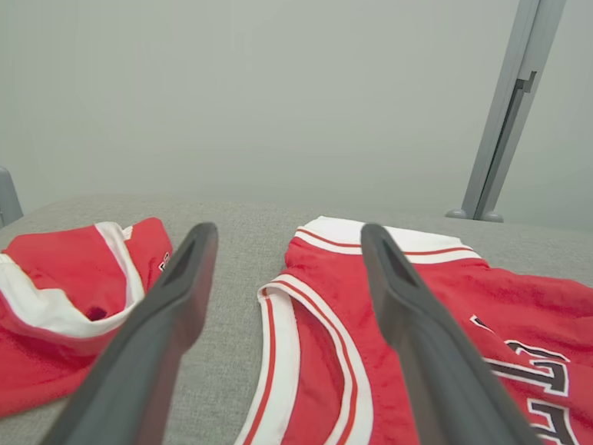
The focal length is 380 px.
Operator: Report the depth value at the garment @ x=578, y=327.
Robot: 25.0 cm
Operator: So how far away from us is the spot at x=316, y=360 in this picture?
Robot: 23.6 cm
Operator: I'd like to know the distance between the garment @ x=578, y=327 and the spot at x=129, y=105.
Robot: 73.2 cm
